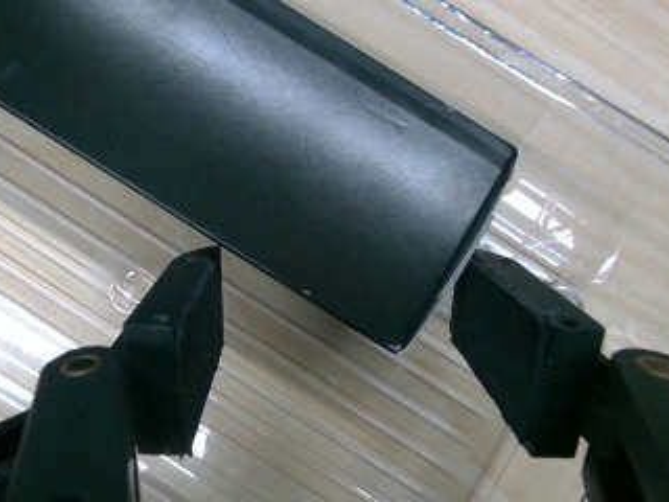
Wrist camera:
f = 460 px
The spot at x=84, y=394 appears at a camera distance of 5.8 centimetres.
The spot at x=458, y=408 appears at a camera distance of 14.9 centimetres.
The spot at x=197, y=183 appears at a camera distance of 9.5 centimetres.
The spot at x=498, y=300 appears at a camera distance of 8.7 centimetres.
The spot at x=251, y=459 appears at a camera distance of 13.9 centimetres.
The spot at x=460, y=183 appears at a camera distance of 9.8 centimetres.
